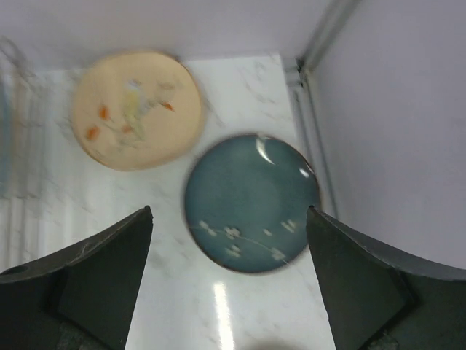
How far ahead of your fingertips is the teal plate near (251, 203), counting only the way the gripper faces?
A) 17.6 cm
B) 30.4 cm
A
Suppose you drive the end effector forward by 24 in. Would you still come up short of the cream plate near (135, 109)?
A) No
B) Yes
A
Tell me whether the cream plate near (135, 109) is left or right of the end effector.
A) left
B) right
A
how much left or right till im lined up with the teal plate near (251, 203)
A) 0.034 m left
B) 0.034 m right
B
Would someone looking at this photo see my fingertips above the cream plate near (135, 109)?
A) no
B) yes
A
